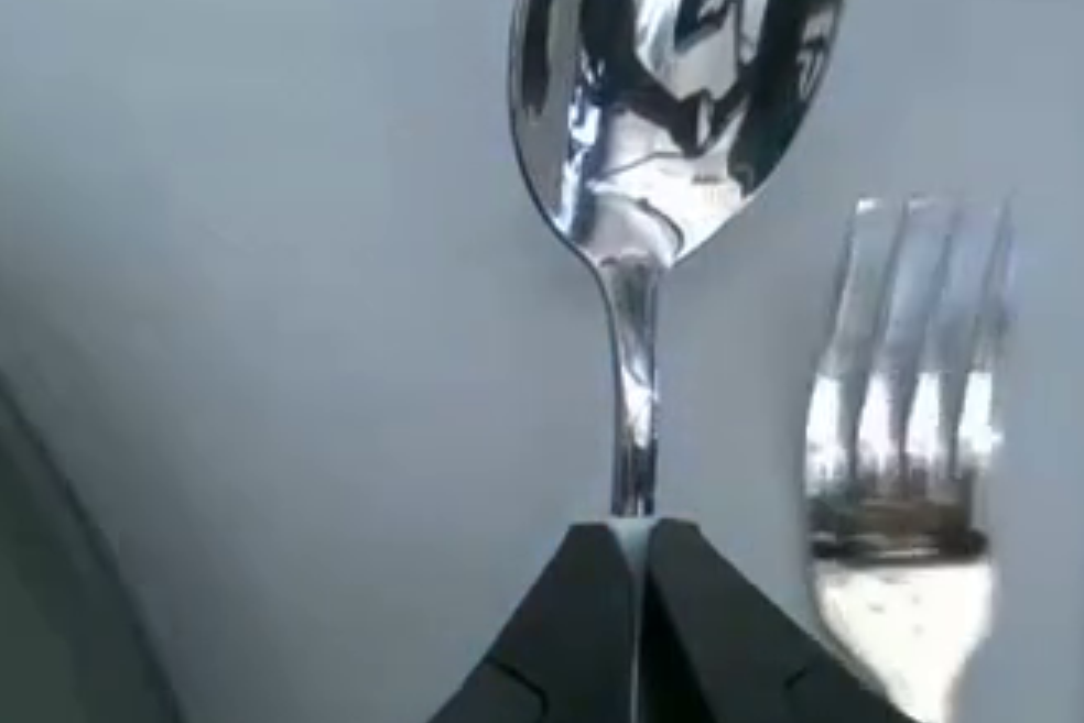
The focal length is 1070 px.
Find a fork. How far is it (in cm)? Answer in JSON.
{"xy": [903, 434], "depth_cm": 11.2}
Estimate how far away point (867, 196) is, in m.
0.115
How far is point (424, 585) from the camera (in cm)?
11.4
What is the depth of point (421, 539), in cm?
11.5
